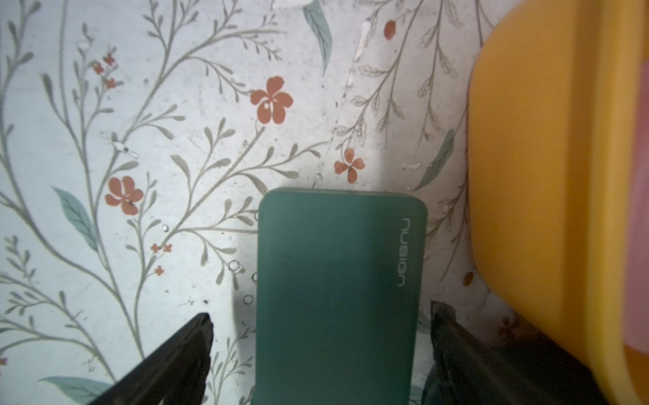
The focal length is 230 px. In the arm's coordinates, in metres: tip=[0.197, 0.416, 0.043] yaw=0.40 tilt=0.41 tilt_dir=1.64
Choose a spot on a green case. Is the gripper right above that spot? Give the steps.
Green case: at (341, 256)
Going straight down, the gripper lands at: (323, 327)
Offset right in the picture ≈ 0.007 m
Offset up in the picture ≈ 0.030 m
Picture right, in the arm's axes = (cos(yaw), sin(yaw)) = (cos(0.40), sin(0.40)) = (0.921, 0.389)
Picture up, in the arm's axes = (-sin(yaw), cos(yaw)) = (-0.389, 0.921)
Move = offset right * picture right + offset up * picture up = 0.007 * (0.921, 0.389) + 0.030 * (-0.389, 0.921) = (-0.005, 0.030) m
Target = tip + move = (0.197, 0.416) + (-0.005, 0.030) = (0.192, 0.446) m
Length of the move = sqrt((-0.005)^2 + 0.030^2) = 0.030 m
Lined up (within 0.02 m)? 0.030 >= 0.02, so no
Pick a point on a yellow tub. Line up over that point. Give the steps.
Yellow tub: at (553, 91)
Going straight down, the gripper lands at: (323, 327)
Offset right in the picture ≈ 0.069 m
Offset up in the picture ≈ 0.085 m
Picture right, in the arm's axes = (cos(yaw), sin(yaw)) = (cos(0.40), sin(0.40)) = (0.921, 0.389)
Picture up, in the arm's axes = (-sin(yaw), cos(yaw)) = (-0.389, 0.921)
Move = offset right * picture right + offset up * picture up = 0.069 * (0.921, 0.389) + 0.085 * (-0.389, 0.921) = (0.030, 0.105) m
Target = tip + move = (0.197, 0.416) + (0.030, 0.105) = (0.227, 0.521) m
Length of the move = sqrt(0.030^2 + 0.105^2) = 0.109 m
Lined up before moving (within 0.02 m)? 0.109 >= 0.02, so no
